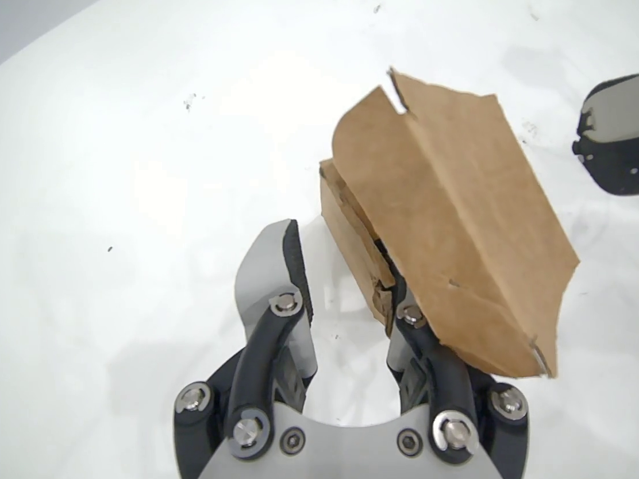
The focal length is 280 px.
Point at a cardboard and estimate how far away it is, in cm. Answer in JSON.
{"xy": [440, 179], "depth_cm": 6.5}
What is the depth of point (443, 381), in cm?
6.8
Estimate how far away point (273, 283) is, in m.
0.097
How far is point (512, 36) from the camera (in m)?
0.241
